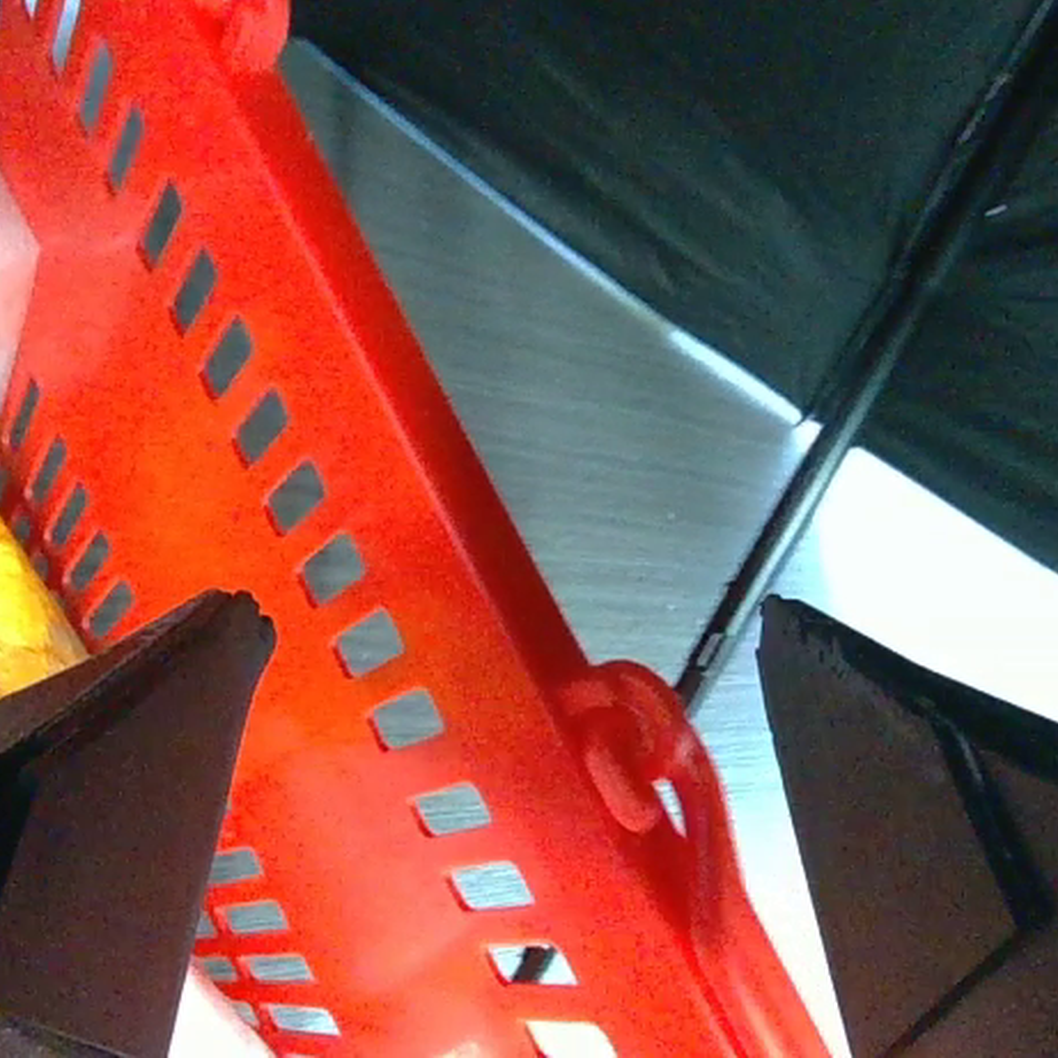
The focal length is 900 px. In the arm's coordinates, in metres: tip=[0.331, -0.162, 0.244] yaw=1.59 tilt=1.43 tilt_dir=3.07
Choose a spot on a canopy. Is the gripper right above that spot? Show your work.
Canopy: at (733, 127)
Where the gripper would land: (507, 622)
Offset right in the image ≈ 0.200 m
Offset up in the image ≈ 0.369 m
Image right, in the arm's axes = (cos(yaw), sin(yaw)) = (cos(1.59), sin(1.59)) = (-0.019, 1.000)
Image up, in the arm's axes = (-sin(yaw), cos(yaw)) = (-1.000, -0.019)
Move = offset right * image right + offset up * image up = 0.200 * (-0.019, 1.000) + 0.369 * (-1.000, -0.019) = (-0.373, 0.193) m
Target = tip + move = (0.331, -0.162) + (-0.373, 0.193) = (-0.042, 0.031) m
Length of the move = sqrt((-0.373)^2 + 0.193^2) = 0.420 m
Lined up (within 0.02 m)? 0.420 >= 0.02, so no
